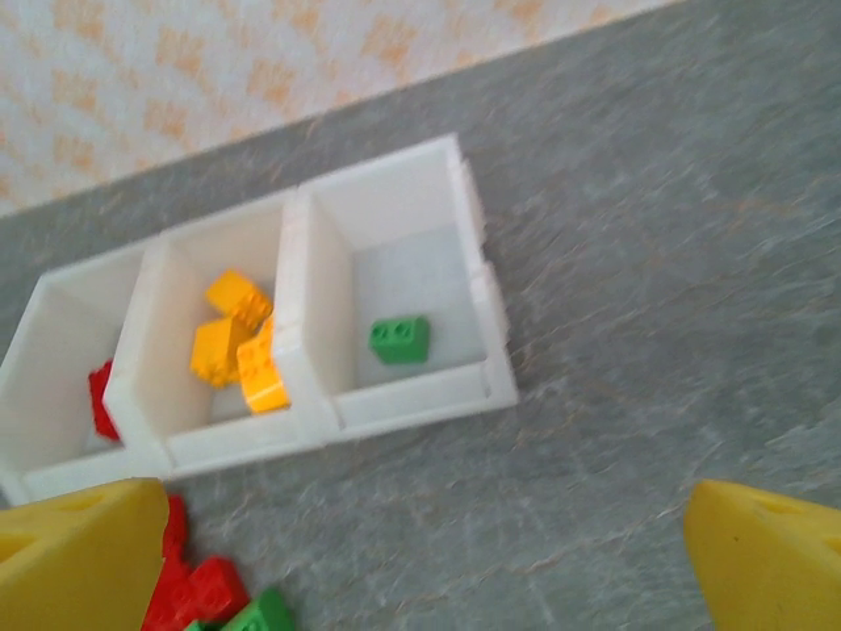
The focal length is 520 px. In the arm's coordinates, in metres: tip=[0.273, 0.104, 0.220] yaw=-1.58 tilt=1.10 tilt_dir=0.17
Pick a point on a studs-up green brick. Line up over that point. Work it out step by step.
Studs-up green brick: pixel (398, 341)
Spot straight below the gripper: (569, 606)
Gap right in the image ≈ -0.080 m
Gap up in the image ≈ 0.151 m
Image right, in the arm's axes = (cos(yaw), sin(yaw)) = (cos(-1.58), sin(-1.58)) = (-0.009, -1.000)
Image up, in the arm's axes = (-sin(yaw), cos(yaw)) = (1.000, -0.009)
Move = gap right × image right + gap up × image up = -0.080 × (-0.009, -1.000) + 0.151 × (1.000, -0.009) = (0.152, 0.079) m
Target = tip + move = (0.273, 0.104) + (0.152, 0.079) = (0.425, 0.183) m
Distance to move = √(0.152² + 0.079²) = 0.171 m
Lined up to begin with (within 0.02 m)? 0.171 ≥ 0.02, so no
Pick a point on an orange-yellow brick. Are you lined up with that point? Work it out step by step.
Orange-yellow brick: pixel (238, 299)
Spot straight below the gripper: (569, 606)
Gap right in the image ≈ -0.213 m
Gap up in the image ≈ 0.212 m
Image right, in the arm's axes = (cos(yaw), sin(yaw)) = (cos(-1.58), sin(-1.58)) = (-0.009, -1.000)
Image up, in the arm's axes = (-sin(yaw), cos(yaw)) = (1.000, -0.009)
Move = gap right × image right + gap up × image up = -0.213 × (-0.009, -1.000) + 0.212 × (1.000, -0.009) = (0.214, 0.211) m
Target = tip + move = (0.273, 0.104) + (0.214, 0.211) = (0.487, 0.315) m
Distance to move = √(0.214² + 0.211²) = 0.301 m
Lined up (within 0.02 m)? 0.301 ≥ 0.02, so no
